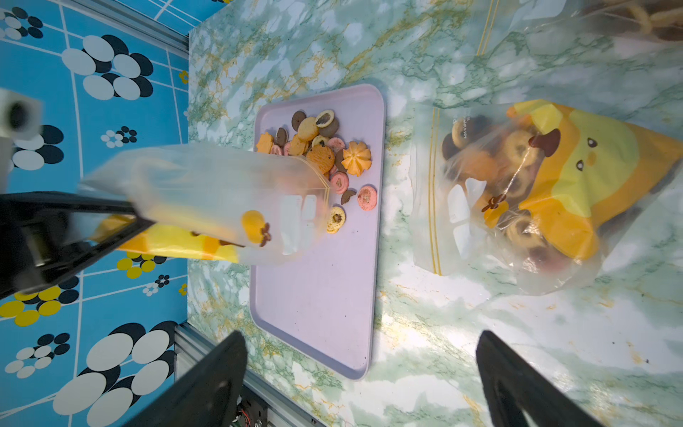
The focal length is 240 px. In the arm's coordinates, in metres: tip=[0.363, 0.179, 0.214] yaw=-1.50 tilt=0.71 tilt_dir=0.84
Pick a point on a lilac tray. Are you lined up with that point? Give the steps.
Lilac tray: pixel (311, 297)
Spot straight below the gripper: (448, 262)
Error right in the image: about -0.204 m
Error up in the image: about -0.074 m
Image right, in the arm's axes = (cos(yaw), sin(yaw)) = (cos(-1.50), sin(-1.50)) = (0.071, -0.997)
Image up, in the arm's axes = (-sin(yaw), cos(yaw)) = (0.997, 0.071)
Move = error right * image right + error up * image up = -0.204 * (0.071, -0.997) + (-0.074) * (0.997, 0.071) = (-0.088, 0.198) m
Goal = tip + move = (0.363, 0.179) + (-0.088, 0.198) = (0.275, 0.377) m
Distance to move = sqrt((-0.088)^2 + 0.198^2) = 0.217 m
Lined up (within 0.02 m)? 0.217 >= 0.02, so no
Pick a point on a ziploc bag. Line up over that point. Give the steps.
Ziploc bag: pixel (537, 178)
Spot straight below the gripper: (448, 262)
Error right in the image: about 0.075 m
Error up in the image: about 0.076 m
Image right, in the arm's axes = (cos(yaw), sin(yaw)) = (cos(-1.50), sin(-1.50)) = (0.071, -0.997)
Image up, in the arm's axes = (-sin(yaw), cos(yaw)) = (0.997, 0.071)
Move = error right * image right + error up * image up = 0.075 * (0.071, -0.997) + 0.076 * (0.997, 0.071) = (0.081, -0.069) m
Goal = tip + move = (0.363, 0.179) + (0.081, -0.069) = (0.444, 0.110) m
Distance to move = sqrt(0.081^2 + (-0.069)^2) = 0.106 m
Lined up before moving (within 0.02 m)? 0.106 >= 0.02, so no
